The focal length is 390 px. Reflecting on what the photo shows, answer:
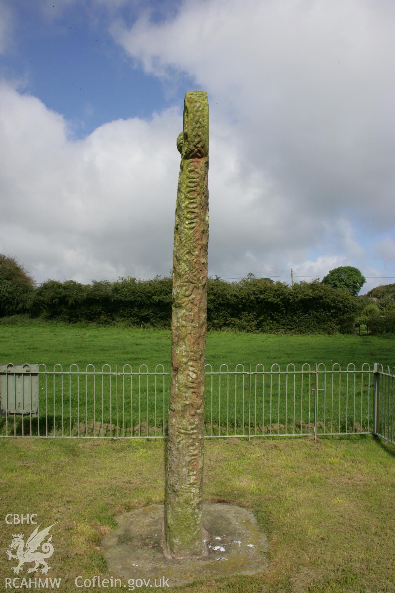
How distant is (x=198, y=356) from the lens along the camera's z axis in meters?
3.80

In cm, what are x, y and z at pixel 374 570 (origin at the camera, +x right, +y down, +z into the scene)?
(164, 254, 364)

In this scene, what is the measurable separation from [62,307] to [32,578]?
2556 centimetres

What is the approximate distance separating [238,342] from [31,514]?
51.4 ft

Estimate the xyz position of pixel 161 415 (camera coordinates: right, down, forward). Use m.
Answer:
(-0.77, 2.54, 8.34)

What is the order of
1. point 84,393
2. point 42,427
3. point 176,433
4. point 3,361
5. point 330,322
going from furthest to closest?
1. point 330,322
2. point 3,361
3. point 84,393
4. point 42,427
5. point 176,433

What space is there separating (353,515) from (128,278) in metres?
24.1

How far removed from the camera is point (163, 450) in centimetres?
665

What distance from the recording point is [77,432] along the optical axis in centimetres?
712

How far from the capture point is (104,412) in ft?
28.0

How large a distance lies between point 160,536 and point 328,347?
14.9 metres

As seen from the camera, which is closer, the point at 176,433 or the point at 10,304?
the point at 176,433

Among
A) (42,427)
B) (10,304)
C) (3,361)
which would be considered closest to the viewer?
(42,427)

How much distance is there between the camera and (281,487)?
5.39m

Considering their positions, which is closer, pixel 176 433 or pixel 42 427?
pixel 176 433

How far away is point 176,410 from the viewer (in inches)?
150

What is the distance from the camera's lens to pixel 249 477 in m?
5.69

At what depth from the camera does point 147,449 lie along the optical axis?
676 cm

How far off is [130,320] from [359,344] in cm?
1450

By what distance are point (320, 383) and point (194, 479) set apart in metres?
8.10

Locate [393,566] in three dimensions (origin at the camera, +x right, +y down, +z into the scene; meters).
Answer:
(1.84, 2.54, 3.70)

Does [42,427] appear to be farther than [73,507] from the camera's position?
Yes

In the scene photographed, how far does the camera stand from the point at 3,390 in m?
7.16
